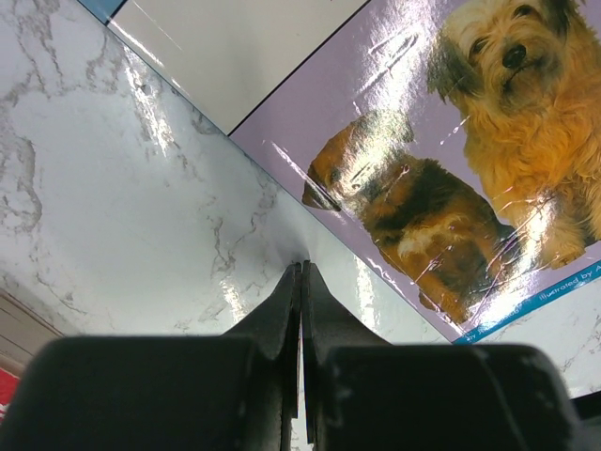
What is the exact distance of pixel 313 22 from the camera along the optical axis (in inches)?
4.06

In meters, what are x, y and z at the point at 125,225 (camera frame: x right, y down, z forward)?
(-0.063, -0.001, 0.128)

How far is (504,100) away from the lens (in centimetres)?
11.9

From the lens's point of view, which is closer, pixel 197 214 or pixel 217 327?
pixel 197 214

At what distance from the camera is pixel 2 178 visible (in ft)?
0.367

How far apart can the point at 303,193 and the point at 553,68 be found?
8.8 centimetres

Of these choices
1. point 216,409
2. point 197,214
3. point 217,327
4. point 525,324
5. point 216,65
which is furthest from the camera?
point 525,324

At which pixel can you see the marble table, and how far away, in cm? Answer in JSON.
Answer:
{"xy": [113, 207], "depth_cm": 12.3}

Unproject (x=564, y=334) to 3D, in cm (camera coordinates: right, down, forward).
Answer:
(15.5, 6.5, 21.8)

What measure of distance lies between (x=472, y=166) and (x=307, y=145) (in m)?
0.062

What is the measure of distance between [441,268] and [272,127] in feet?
0.318

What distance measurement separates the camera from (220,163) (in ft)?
0.399

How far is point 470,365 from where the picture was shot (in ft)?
0.107

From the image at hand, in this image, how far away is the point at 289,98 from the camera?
0.373 feet

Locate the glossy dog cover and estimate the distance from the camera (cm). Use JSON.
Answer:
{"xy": [404, 122], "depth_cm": 12.3}

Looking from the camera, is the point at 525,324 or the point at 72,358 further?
the point at 525,324

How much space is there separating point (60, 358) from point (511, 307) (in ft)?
0.648

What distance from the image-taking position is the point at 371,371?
0.105 ft

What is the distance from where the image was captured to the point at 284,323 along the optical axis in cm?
8.6
